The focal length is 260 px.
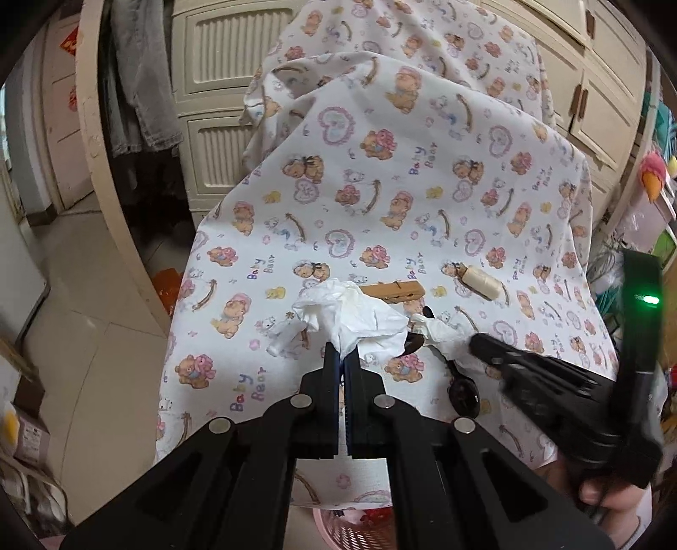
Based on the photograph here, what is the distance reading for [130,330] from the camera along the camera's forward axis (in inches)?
24.26

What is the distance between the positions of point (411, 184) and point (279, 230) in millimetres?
150

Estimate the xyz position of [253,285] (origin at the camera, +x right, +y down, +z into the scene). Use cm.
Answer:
(-8.0, 0.3, 24.3)

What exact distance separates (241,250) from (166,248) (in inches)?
34.14

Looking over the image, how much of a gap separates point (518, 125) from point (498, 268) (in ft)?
0.619

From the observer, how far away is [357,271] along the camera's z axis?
27.3 centimetres

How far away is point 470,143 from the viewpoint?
206 millimetres

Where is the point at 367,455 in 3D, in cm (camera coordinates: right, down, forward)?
(0.9, 5.3, 6.6)

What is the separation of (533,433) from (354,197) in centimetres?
28.8

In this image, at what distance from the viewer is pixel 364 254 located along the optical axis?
290 millimetres

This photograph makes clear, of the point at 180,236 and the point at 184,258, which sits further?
the point at 180,236

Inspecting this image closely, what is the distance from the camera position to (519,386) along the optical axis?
0.099 meters

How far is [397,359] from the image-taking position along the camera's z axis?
0.672ft

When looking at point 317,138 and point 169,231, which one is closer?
point 317,138

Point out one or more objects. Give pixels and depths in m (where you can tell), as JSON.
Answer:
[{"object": "crumpled white tissue", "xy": [355, 313], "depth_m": 0.136}, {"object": "small white scrap", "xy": [281, 340], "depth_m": 0.206}, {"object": "pink basket", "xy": [350, 528]}]

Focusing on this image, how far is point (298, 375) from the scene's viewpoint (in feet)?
0.612

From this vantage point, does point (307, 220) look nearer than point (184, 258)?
Yes

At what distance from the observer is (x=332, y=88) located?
17.6cm
